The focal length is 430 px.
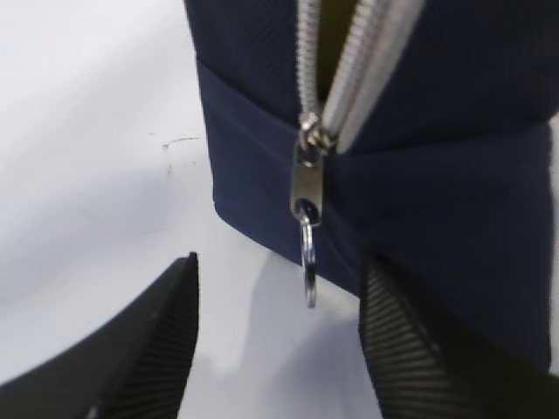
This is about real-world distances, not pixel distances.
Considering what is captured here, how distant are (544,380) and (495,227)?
49 mm

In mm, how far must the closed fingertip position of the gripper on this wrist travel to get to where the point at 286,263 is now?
67

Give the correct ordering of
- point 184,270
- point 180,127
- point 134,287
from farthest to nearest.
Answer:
point 180,127, point 134,287, point 184,270

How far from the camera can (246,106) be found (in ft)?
0.366

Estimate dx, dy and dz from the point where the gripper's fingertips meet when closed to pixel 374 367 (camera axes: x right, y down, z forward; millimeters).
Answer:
(24, 17, -15)

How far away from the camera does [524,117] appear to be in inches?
3.54

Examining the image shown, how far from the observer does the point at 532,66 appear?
78 millimetres

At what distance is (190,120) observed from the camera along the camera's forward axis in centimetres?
25.8

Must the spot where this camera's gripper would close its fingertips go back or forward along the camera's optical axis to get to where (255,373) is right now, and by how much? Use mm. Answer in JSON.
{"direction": "forward", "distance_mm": 41}

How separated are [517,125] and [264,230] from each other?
0.320 feet

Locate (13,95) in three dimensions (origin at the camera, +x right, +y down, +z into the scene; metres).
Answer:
(-0.191, -0.070, 0.308)

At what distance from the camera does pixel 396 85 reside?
0.080m

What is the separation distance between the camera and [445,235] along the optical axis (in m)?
0.111

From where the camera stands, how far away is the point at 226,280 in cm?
18.7

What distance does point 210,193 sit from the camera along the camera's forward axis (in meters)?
0.218

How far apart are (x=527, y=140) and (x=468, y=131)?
0.048 feet

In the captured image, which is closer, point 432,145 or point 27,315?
point 432,145

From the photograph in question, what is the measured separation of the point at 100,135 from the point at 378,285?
215 mm

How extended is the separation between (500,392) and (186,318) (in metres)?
0.069

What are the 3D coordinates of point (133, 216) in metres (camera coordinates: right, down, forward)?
(-0.074, 0.011, 0.215)

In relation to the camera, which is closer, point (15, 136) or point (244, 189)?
point (244, 189)

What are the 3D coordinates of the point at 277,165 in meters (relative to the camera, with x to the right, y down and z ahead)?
(-0.001, -0.008, 0.125)

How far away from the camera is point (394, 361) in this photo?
91 millimetres

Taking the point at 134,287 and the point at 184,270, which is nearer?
the point at 184,270

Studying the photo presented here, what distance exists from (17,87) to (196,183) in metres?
0.187

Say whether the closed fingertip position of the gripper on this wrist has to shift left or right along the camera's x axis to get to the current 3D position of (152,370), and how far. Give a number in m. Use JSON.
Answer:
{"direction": "left", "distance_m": 0.023}

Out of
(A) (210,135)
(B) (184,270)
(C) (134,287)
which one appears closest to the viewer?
(B) (184,270)
